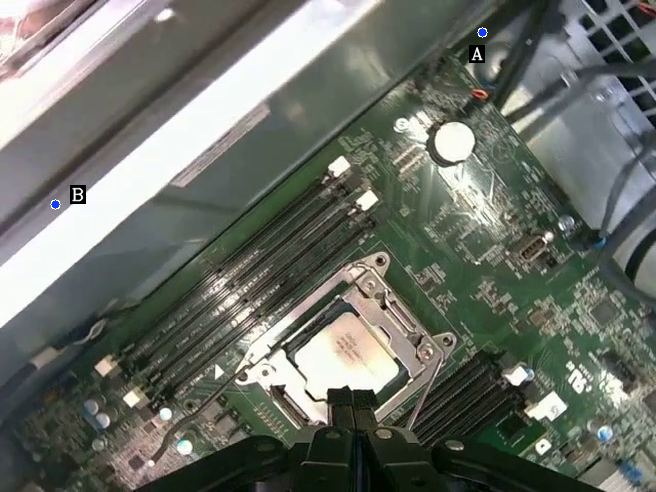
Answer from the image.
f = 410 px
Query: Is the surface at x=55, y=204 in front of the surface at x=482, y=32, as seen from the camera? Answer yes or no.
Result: yes
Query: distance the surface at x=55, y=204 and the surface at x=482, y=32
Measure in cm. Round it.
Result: roughly 23 centimeters
